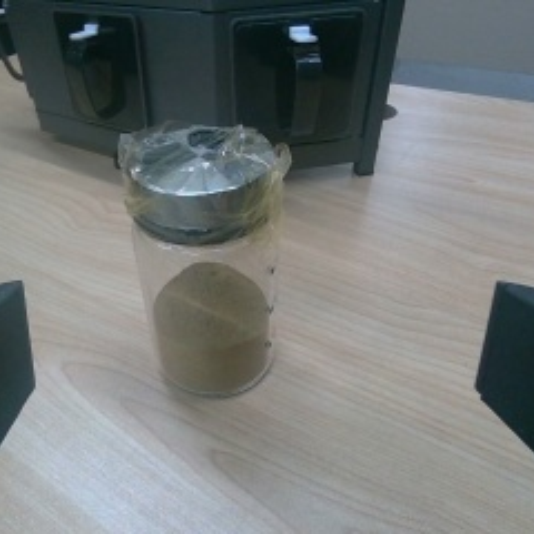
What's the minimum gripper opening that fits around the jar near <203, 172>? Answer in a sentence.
Side to side, the width of the jar near <203, 172> is about 6.0 centimetres.
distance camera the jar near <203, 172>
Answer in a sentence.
From where the picture was taken, the jar near <203, 172> is about 18.1 centimetres away.
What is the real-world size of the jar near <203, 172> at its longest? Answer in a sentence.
The true length of the jar near <203, 172>, not its pixel size, is 12.3 centimetres.
